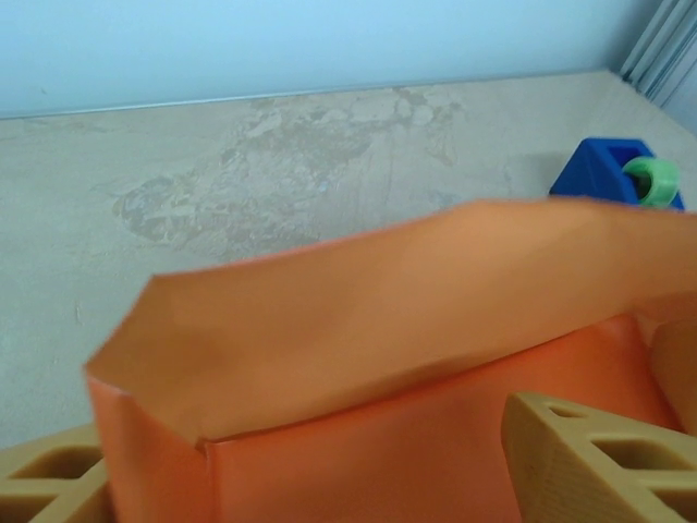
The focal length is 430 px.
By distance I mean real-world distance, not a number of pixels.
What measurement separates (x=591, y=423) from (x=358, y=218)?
30.3 cm

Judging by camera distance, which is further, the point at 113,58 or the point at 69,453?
the point at 113,58

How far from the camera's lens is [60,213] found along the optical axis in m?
0.34

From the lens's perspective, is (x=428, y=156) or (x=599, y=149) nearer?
(x=599, y=149)

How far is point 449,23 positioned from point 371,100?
0.17m

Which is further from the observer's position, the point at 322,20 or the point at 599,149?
the point at 322,20

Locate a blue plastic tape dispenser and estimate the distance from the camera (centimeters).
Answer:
[604, 175], 34.5 centimeters

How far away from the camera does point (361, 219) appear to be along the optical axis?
36.9 centimetres

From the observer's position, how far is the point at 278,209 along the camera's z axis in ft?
1.20

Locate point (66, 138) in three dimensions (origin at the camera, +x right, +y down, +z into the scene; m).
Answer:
(-0.262, -0.113, 0.397)

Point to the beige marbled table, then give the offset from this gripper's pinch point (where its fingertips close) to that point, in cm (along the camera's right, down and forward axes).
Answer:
(273, 185), offset (-6.4, -10.0, 29.1)

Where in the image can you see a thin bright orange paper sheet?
(359, 328)

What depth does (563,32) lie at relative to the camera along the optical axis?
2.044ft

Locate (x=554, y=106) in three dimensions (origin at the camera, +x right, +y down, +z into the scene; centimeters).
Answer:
(26.5, -19.2, 53.0)

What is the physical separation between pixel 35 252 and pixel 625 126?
0.63m

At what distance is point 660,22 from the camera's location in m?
0.60

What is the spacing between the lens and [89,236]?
1.074 ft

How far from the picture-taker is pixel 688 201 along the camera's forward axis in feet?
1.42

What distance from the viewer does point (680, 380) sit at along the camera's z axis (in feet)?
0.27
